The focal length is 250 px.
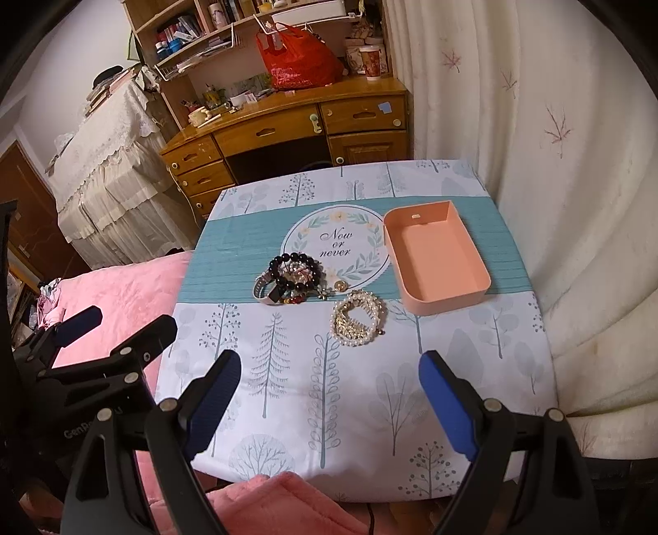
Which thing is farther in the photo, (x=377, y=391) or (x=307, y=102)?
(x=307, y=102)

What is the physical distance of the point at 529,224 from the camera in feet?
1.021

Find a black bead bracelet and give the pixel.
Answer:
(294,269)

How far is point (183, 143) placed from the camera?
90.5 cm

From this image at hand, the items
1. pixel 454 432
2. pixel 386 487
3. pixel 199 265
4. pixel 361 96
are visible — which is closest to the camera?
pixel 454 432

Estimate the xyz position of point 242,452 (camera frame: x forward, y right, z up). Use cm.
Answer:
(28.2, -12.3, -23.9)

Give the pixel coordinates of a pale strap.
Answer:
(263, 288)

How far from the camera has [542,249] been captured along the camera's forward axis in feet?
0.938

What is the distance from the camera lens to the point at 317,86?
2.828ft

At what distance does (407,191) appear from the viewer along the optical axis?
0.481m

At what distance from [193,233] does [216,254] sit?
1.056 m

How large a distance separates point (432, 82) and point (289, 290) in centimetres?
61.9

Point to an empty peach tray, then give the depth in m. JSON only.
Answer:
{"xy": [436, 255], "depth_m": 0.386}

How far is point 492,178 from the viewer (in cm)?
44.4

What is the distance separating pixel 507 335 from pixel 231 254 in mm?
512

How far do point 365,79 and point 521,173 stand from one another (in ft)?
3.048

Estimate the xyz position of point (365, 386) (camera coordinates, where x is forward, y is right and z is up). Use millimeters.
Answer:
(306, 46, -134)

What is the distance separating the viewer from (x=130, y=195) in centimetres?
101.6

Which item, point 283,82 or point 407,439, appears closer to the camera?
point 407,439

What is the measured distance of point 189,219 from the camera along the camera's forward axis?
130.3cm
